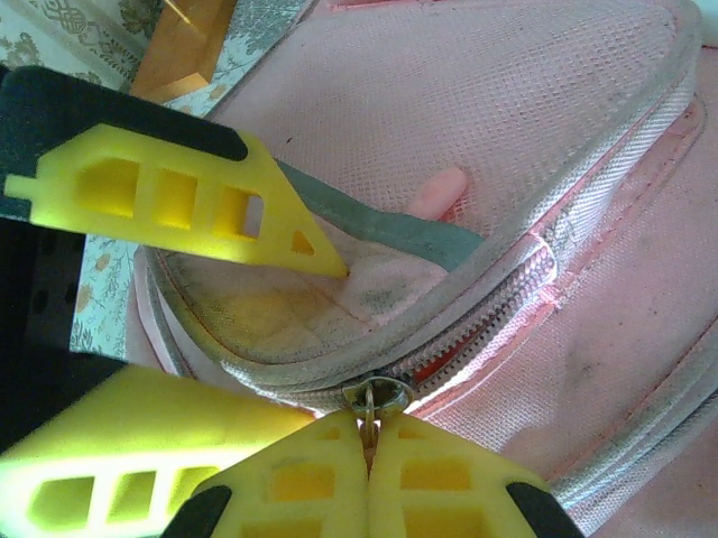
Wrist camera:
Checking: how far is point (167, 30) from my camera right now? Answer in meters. Point (167, 30) sits about 0.514m away.
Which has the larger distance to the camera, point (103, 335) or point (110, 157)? Point (103, 335).
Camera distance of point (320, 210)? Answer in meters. Approximately 0.125m.
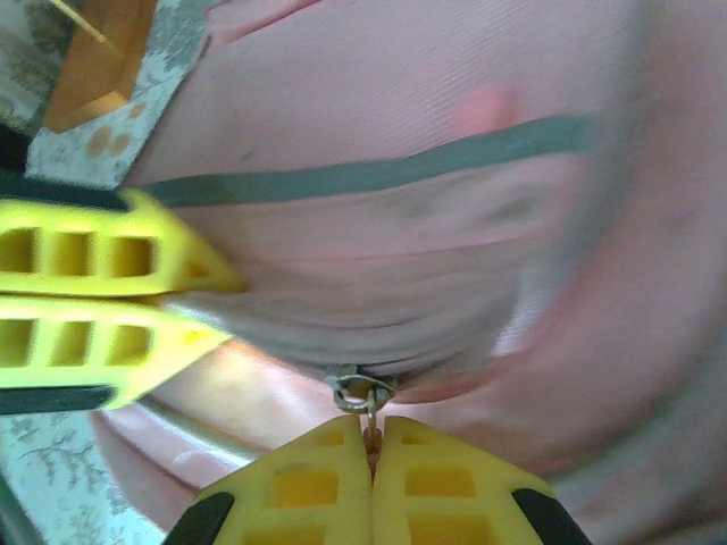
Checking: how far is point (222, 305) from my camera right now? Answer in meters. Point (222, 305) sits about 0.115m away.
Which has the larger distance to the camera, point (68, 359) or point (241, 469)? Point (68, 359).
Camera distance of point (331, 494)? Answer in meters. Approximately 0.070m.
